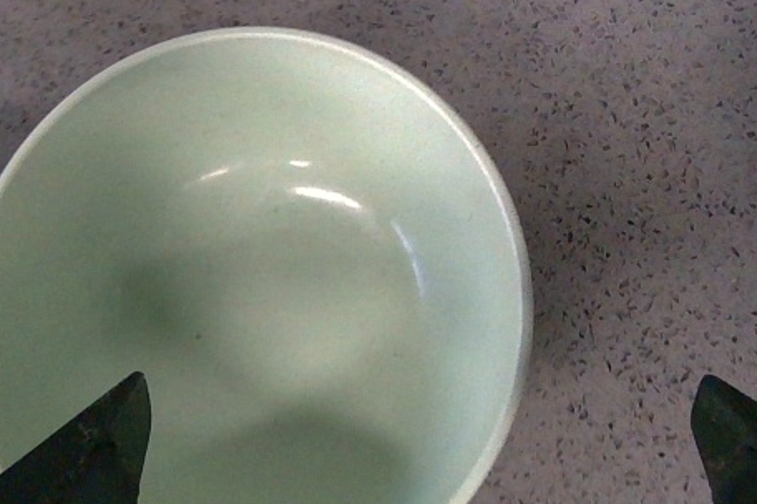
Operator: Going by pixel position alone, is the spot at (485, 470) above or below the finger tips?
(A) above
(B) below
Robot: B
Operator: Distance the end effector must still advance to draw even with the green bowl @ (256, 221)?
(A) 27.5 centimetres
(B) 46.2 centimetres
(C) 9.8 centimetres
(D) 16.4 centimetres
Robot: C
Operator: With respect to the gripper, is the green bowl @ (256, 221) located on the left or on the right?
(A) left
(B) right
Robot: A
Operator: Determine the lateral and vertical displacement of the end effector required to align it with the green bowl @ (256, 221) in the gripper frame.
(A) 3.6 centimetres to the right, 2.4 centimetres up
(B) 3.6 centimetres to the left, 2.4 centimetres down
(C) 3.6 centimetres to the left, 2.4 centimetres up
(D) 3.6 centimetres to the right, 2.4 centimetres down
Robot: B
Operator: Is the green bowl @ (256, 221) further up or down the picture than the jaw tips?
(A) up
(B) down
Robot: A
